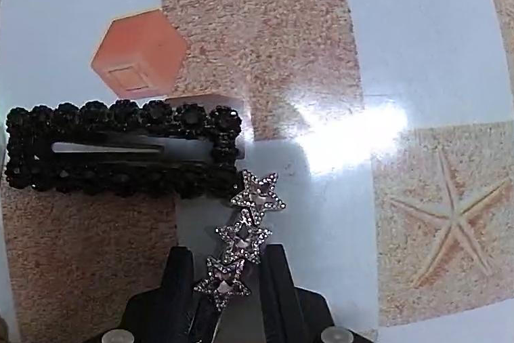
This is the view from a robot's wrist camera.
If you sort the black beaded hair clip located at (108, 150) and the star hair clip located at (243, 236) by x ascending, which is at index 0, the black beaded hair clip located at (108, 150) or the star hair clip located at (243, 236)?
The black beaded hair clip.
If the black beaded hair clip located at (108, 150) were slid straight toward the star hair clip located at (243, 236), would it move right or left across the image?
Right.
